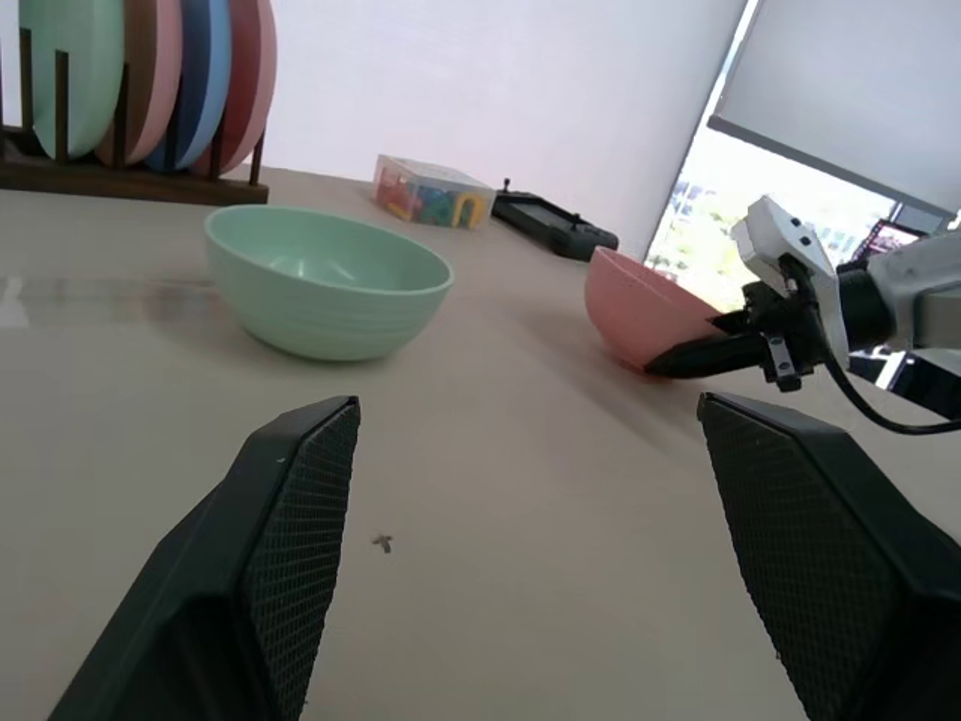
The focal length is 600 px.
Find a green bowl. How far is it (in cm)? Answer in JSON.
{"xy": [325, 286], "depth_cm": 27.8}
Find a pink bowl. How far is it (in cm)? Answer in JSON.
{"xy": [641, 314], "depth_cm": 40.4}
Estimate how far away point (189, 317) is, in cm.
32.3
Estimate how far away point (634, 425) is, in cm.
34.9
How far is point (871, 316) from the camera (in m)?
0.34
